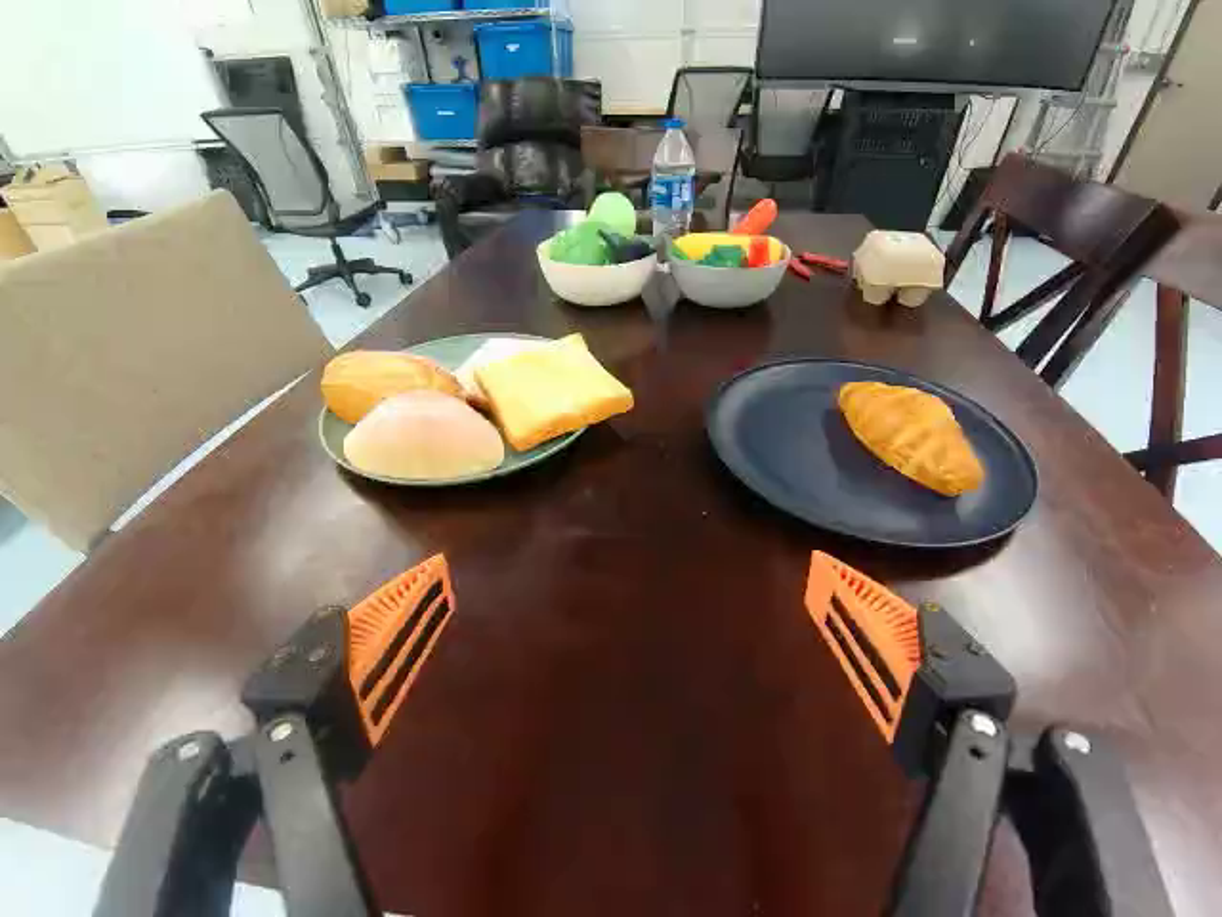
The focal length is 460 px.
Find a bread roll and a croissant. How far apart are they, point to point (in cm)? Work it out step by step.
Bread roll: at (386, 379), depth ≈ 38.1 cm
Croissant: at (911, 436), depth ≈ 35.4 cm
Offset in the image plane ≈ 42.8 cm
Depth offset = 38.1 - 35.4 = 2.7 cm
Distance = √(offset in the image plane² + depth offset²) = √(42.8² + 2.7²) = 42.9 cm
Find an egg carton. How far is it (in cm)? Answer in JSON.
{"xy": [898, 268], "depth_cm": 60.1}
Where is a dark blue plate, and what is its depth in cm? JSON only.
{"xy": [764, 465], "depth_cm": 37.1}
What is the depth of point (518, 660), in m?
0.254
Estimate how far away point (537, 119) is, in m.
2.398
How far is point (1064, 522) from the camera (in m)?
0.327
